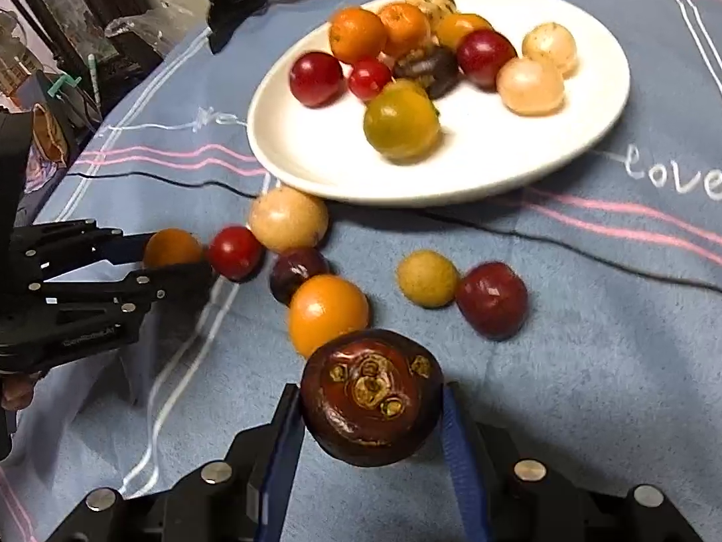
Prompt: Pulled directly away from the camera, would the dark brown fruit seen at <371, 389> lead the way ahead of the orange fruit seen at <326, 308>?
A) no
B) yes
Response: A)

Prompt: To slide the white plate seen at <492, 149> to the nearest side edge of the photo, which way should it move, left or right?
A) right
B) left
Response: A)

